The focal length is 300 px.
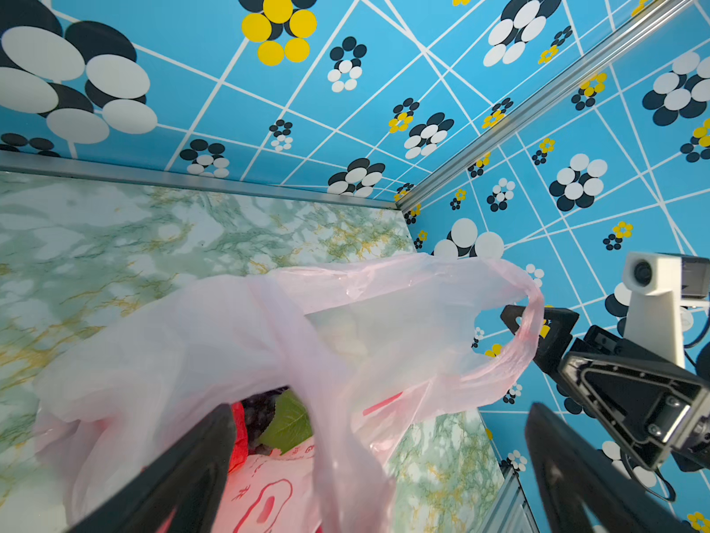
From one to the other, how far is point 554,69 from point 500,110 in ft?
0.392

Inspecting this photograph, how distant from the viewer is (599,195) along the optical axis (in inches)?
23.12

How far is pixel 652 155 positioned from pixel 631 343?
509 mm

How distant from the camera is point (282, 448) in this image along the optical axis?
358 mm

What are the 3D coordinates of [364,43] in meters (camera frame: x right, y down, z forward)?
(0.013, -0.293, 0.402)

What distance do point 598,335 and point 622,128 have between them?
20.89 inches

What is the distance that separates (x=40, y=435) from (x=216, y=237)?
0.270m

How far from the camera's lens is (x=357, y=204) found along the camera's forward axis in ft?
2.570

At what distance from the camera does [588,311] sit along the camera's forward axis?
62.3 cm

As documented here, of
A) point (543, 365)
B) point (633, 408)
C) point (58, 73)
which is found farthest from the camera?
point (58, 73)

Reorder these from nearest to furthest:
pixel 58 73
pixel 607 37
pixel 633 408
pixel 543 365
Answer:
1. pixel 633 408
2. pixel 543 365
3. pixel 58 73
4. pixel 607 37

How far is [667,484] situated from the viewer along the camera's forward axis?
1.835ft

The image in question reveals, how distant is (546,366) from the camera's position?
297 mm

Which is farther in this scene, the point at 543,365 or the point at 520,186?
the point at 520,186

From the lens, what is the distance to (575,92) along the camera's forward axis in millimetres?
595

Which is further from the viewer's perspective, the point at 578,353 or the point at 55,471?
the point at 55,471

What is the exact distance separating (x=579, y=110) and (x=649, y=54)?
5.30 inches

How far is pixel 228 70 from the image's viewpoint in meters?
0.383

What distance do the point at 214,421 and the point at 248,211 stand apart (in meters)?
0.498

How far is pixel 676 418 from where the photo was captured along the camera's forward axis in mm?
191

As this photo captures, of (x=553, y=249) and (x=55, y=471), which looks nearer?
(x=55, y=471)

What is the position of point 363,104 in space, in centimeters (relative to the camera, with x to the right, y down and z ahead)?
(1.7, -26.6, 50.7)

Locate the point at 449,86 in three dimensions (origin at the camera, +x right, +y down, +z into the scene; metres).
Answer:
(0.178, -0.315, 0.528)
